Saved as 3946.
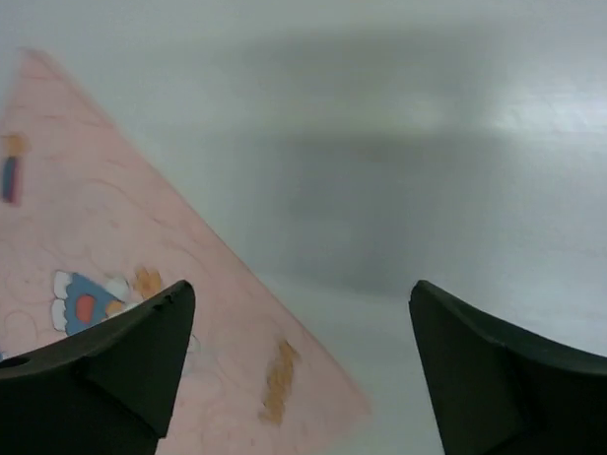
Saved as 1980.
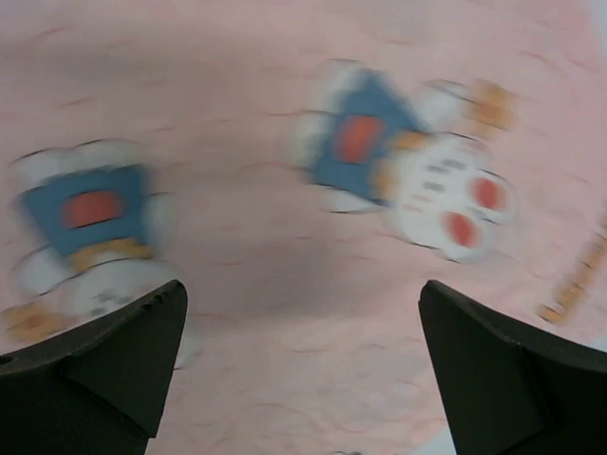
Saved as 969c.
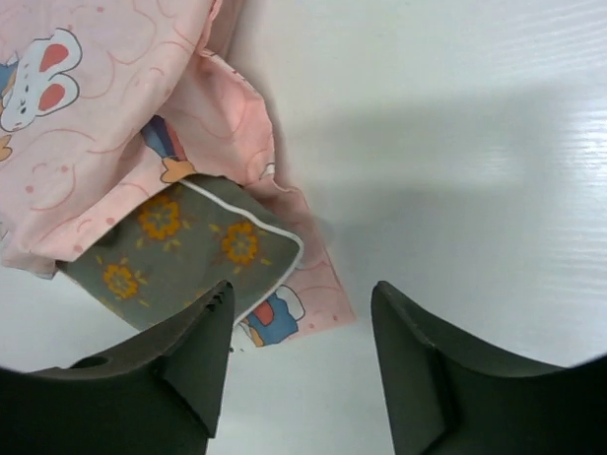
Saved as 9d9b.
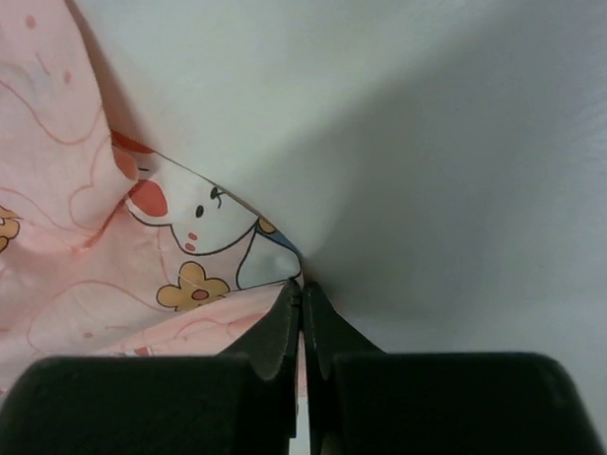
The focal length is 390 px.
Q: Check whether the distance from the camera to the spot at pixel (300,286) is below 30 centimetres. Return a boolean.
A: True
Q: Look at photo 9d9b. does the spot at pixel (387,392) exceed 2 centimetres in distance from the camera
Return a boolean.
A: True
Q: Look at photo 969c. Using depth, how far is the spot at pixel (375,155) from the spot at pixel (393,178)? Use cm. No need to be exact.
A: 2
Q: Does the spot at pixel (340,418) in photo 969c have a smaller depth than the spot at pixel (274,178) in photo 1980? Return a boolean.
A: False
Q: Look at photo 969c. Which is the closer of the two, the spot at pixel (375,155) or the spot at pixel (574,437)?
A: spot at pixel (574,437)
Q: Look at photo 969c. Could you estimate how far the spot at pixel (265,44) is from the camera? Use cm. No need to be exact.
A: 25
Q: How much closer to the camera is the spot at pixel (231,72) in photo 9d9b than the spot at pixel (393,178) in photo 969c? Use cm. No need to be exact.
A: 11
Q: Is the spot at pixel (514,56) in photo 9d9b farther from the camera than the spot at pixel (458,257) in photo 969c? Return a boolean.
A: False
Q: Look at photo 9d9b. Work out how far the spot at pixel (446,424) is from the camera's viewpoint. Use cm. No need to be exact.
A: 3
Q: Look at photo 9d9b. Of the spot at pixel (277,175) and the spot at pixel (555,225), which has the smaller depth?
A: spot at pixel (555,225)
